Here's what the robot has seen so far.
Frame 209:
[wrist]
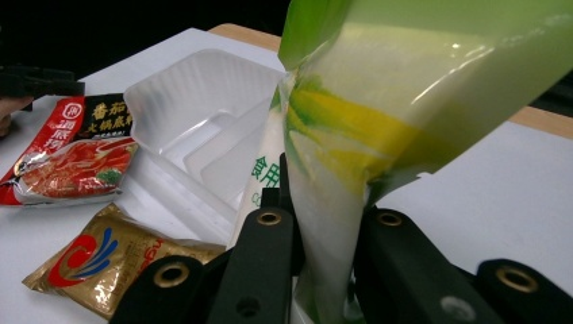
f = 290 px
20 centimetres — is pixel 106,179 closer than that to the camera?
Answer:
No
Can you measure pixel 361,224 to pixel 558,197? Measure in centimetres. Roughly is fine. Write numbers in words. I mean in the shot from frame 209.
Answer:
Thirty-three centimetres
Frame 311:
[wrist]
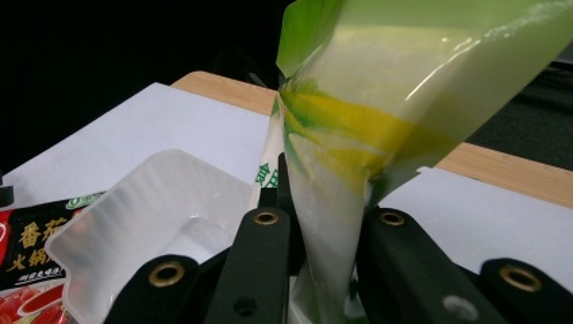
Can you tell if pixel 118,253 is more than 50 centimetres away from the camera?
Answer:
No
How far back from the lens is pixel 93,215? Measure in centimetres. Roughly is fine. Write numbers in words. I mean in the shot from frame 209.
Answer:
Thirty-two centimetres
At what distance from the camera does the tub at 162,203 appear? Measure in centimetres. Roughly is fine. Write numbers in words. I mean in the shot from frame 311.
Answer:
Twenty-nine centimetres
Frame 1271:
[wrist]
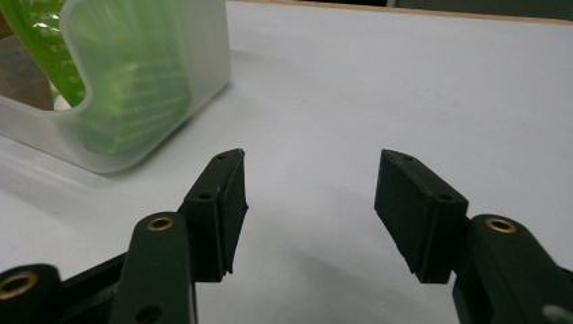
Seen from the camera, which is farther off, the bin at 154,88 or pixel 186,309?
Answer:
The bin at 154,88
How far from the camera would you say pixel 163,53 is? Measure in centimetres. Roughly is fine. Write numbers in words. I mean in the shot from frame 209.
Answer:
Fifty-eight centimetres
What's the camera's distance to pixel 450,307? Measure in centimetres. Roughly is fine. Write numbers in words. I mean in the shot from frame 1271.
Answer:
Eleven centimetres
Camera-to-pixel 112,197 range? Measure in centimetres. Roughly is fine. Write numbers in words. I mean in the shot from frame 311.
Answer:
Twenty-five centimetres
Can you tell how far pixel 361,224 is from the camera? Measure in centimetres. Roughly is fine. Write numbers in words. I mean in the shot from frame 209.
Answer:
Eight centimetres
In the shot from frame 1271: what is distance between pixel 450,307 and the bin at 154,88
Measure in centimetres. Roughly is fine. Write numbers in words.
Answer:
Seventeen centimetres
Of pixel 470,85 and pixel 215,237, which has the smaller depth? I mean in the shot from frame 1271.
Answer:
Pixel 215,237
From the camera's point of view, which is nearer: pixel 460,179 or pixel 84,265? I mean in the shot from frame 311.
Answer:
Pixel 84,265
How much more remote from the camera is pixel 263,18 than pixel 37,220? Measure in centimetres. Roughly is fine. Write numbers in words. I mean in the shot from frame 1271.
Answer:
Nineteen centimetres
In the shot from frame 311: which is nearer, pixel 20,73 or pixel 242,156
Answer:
Pixel 242,156
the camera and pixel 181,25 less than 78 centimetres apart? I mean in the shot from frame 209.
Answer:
No
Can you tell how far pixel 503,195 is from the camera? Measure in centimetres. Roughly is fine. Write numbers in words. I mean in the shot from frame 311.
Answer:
Thirty-one centimetres
